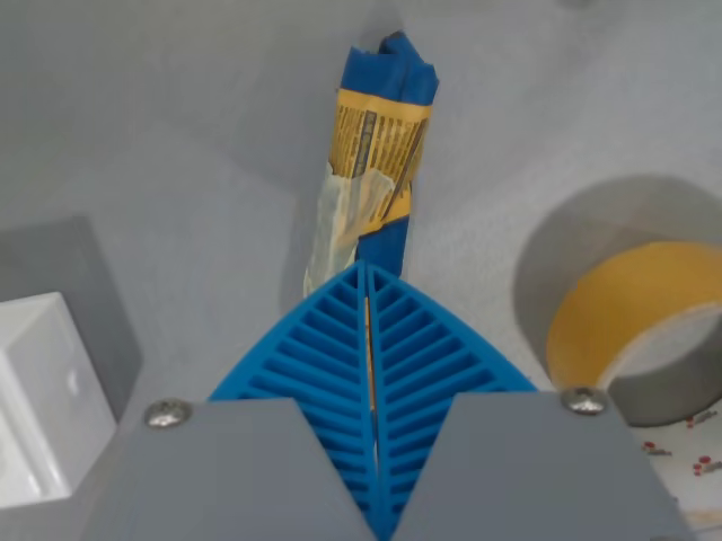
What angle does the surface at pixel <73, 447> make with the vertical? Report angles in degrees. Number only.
1
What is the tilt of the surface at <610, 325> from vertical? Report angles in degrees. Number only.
1
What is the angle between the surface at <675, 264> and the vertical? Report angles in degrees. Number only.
2
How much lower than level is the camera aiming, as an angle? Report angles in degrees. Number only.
67
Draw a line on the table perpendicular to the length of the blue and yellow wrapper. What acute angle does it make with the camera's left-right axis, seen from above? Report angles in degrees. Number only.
5
